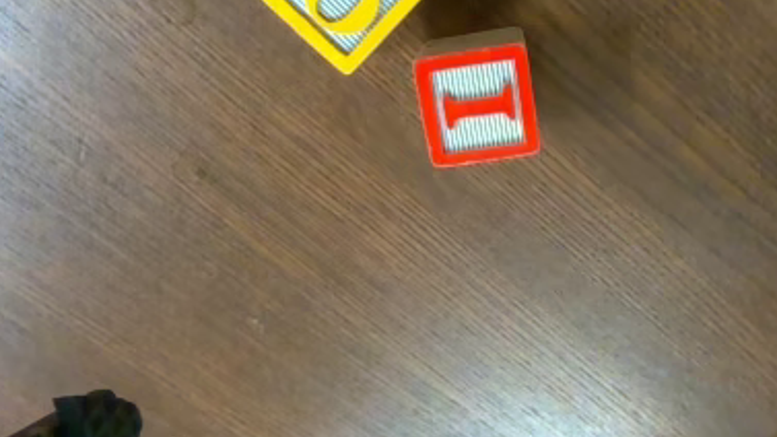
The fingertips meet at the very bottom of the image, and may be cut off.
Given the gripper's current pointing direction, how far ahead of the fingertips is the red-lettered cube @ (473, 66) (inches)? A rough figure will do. approx. 4 inches
